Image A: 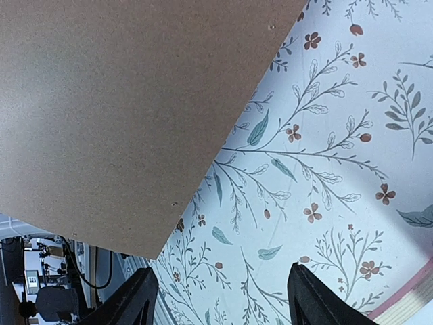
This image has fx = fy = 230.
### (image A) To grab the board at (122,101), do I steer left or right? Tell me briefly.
Pretty sure it's left.

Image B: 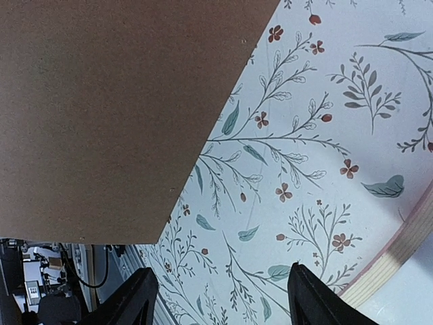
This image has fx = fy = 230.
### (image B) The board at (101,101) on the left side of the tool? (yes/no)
Yes.

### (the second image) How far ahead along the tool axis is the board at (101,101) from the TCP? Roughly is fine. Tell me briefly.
Roughly 4 in.

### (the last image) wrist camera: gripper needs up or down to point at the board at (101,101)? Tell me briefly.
Up.

